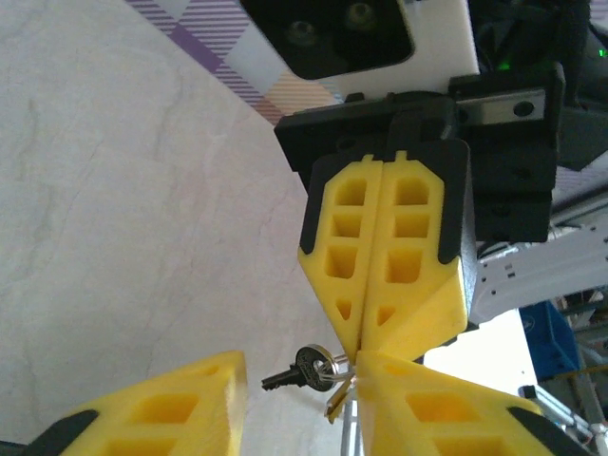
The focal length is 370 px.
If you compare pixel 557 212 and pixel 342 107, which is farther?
pixel 557 212

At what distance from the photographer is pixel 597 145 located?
0.19m

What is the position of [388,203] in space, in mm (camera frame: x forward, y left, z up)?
(115, -28, 8)

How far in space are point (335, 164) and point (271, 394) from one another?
1.096 ft

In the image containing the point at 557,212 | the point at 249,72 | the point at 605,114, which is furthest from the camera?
the point at 557,212

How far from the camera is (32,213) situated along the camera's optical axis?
31.9 cm

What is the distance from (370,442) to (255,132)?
54.8cm

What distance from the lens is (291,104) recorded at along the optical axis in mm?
669

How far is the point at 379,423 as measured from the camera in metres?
0.06

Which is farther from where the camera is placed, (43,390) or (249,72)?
(249,72)

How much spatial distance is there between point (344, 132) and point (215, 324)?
0.30m

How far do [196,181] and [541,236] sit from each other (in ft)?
1.27

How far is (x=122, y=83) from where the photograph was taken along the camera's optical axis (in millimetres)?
448

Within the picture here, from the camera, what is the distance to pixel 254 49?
2.001ft

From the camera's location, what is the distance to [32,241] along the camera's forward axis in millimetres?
310

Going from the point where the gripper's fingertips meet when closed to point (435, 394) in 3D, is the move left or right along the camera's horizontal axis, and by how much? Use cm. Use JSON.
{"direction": "right", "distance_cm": 2.5}

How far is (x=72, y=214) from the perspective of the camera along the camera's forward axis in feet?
1.12

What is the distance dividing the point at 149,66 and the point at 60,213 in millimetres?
254

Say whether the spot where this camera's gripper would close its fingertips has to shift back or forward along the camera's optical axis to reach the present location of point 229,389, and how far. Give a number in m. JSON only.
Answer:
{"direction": "back", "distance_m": 0.022}

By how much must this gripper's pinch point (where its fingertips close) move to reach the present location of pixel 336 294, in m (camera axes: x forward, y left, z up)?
(0.019, -0.011, 0.016)

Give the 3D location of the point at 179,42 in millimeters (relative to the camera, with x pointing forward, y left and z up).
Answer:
(621, 200, 314)

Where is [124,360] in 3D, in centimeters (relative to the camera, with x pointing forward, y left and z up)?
(31.7, 14.9, -11.2)

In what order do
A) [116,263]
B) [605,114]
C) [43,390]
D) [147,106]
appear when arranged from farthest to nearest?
[147,106] → [116,263] → [43,390] → [605,114]

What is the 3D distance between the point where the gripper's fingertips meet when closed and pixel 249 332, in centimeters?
33.3

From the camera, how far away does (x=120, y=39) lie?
1.563 ft

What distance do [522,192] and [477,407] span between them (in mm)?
103

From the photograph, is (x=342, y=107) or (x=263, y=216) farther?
(x=263, y=216)
